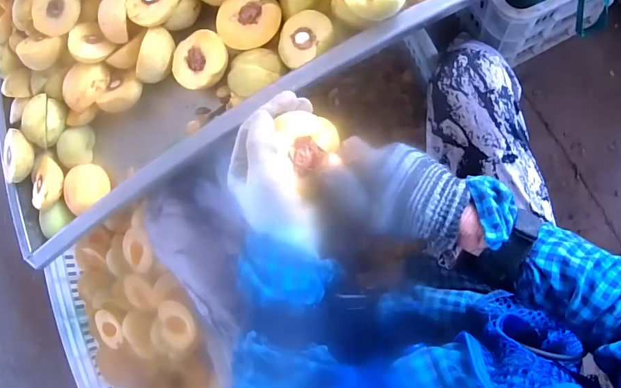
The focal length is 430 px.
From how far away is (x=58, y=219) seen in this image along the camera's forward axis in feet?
1.726

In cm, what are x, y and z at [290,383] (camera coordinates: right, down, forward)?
(-2.0, 14.7, 30.7)

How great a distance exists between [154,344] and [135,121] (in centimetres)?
39.1

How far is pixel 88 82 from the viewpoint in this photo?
48.2 cm

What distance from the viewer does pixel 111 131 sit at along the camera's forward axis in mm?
546

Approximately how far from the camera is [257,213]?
32.4 cm

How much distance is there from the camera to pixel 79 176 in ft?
1.671

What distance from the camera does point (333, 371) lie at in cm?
30.8

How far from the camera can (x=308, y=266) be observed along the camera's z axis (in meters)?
0.336

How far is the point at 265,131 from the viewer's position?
0.325 metres

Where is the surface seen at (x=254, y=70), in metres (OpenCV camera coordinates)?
(-0.063, -0.131, 0.442)

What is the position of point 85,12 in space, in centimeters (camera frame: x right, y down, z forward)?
(-30.4, -22.4, 46.1)

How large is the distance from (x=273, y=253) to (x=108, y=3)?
1.216ft

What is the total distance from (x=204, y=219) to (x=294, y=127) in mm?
175

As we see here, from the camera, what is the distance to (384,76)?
79.4cm
